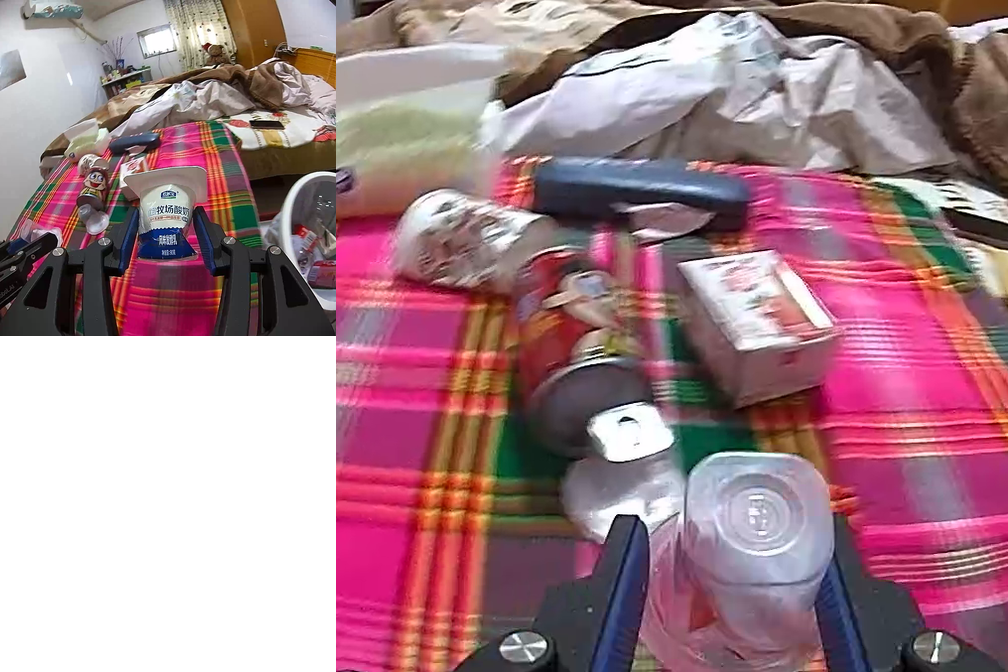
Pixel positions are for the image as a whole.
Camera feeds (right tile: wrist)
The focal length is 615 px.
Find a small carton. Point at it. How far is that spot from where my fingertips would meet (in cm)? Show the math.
Where the fingertips would meet: pixel (725, 536), depth ≈ 13.1 cm
Small carton: pixel (761, 326), depth ≈ 26.7 cm
Forward = object depth − fingertip depth = 26.7 − 13.1 = 13.6 cm
Right of the fingertips ≈ 1.6 cm
Down from the fingertips ≈ -5.7 cm
Straight-line distance = √(forward² + right² + down²) = √(13.6² + 1.6² + (-5.7)²) = 14.8 cm
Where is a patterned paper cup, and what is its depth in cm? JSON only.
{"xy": [459, 242], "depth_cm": 30.0}
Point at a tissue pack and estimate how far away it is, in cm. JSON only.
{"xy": [399, 157], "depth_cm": 33.0}
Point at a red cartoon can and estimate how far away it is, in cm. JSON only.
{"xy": [577, 346], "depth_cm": 21.5}
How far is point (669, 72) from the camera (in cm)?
61.3
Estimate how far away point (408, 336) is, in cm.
27.5
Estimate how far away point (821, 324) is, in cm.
27.7
